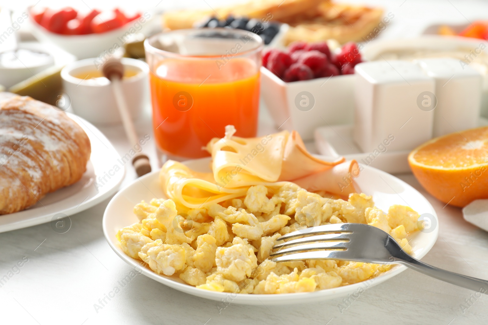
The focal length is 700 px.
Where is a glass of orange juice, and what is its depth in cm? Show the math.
Pixel: (202, 87)
Endpoints: (170, 158), (229, 29)
Size in pixels = √((229 - 170)² + (158 - 29)²) = 142 px
Actual size ≈ 10.7 cm
Distance from the camera = focal length × actual size / size in pixels = 700 × 10.7 / 142 = 52.7 cm
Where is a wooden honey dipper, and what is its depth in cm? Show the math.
Pixel: (128, 125)
Endpoints: (109, 59), (144, 174)
Size in pixels = √((144 - 109)² + (174 - 59)²) = 120 px
Actual size ≈ 10.1 cm
Distance from the camera = focal length × actual size / size in pixels = 700 × 10.1 / 120 = 58.9 cm
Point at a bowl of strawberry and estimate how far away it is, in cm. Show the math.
Pixel: (85, 29)
Endpoints: (33, 27), (139, 30)
Size in pixels = √((139 - 33)² + (30 - 27)²) = 106 px
Actual size ≈ 11.3 cm
Distance from the camera = focal length × actual size / size in pixels = 700 × 11.3 / 106 = 74.6 cm
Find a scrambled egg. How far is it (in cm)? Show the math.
Pixel: (253, 238)
Endpoints: (121, 246), (417, 226)
Size in pixels = √((417 - 121)² + (246 - 226)²) = 297 px
Actual size ≈ 17.5 cm
Distance from the camera = focal length × actual size / size in pixels = 700 × 17.5 / 297 = 41.2 cm
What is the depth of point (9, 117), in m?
0.471
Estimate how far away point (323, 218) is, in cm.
43.3
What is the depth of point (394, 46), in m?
0.666
